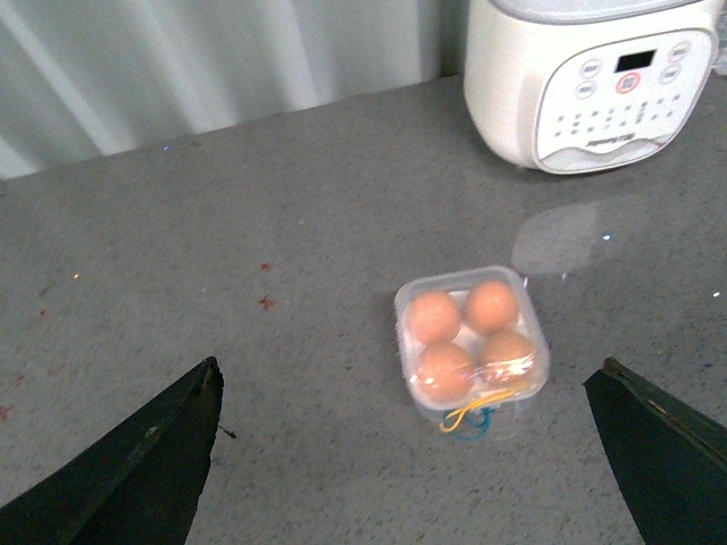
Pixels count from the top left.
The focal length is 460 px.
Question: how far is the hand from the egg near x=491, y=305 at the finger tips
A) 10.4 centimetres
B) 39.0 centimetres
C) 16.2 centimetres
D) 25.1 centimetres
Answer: D) 25.1 centimetres

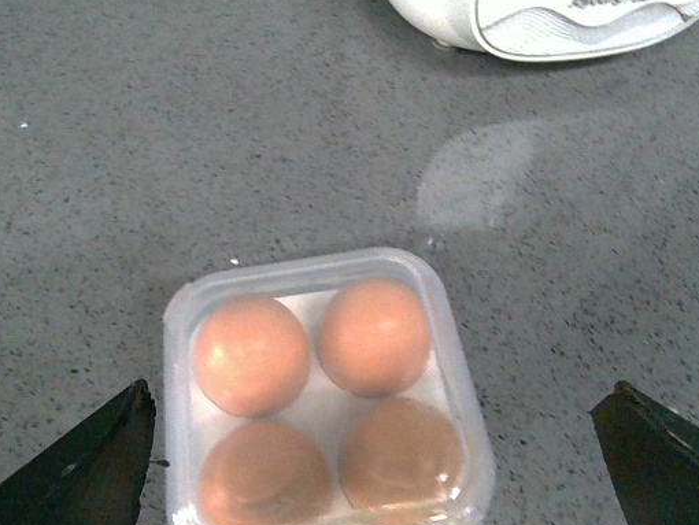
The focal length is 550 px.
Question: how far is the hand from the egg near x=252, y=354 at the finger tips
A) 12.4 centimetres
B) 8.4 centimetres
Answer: B) 8.4 centimetres

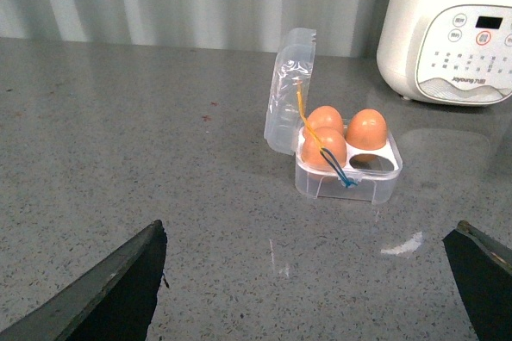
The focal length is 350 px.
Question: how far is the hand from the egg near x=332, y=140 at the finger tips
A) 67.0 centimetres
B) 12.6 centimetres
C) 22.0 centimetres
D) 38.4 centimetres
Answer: C) 22.0 centimetres

